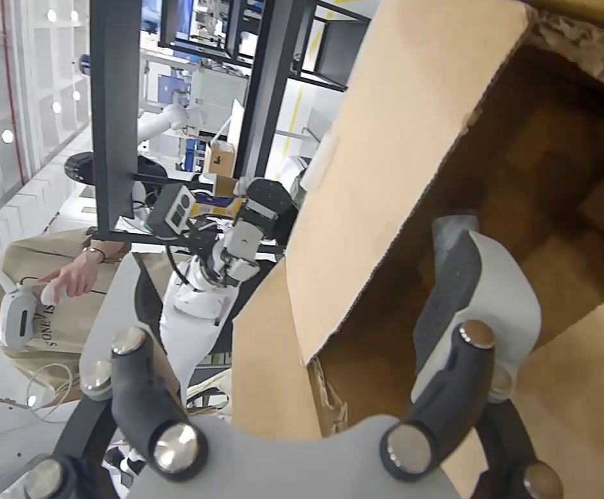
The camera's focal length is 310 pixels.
Would you say the surface at (501, 299) lies more than 50 millimeters from where the camera is? Reply YES or NO.
YES
Depth reading at the surface at (283, 15)?
Depth: 621 millimeters.
How far into the scene is the surface at (216, 161), counting from the camera?
About 1740 millimeters from the camera.
If you measured from the camera, would the surface at (8, 423) or the surface at (511, 323) be closer?
The closer one is the surface at (511, 323).
What depth would a depth sensor at the camera report for the surface at (207, 241)?
Somewhere near 438 millimeters.
Looking at this photo, what's the depth of the surface at (374, 363)?
The surface at (374, 363) sits about 247 millimeters away.
Please determine how far apart the surface at (283, 15) and the surface at (207, 241) are.
They're about 527 millimeters apart.
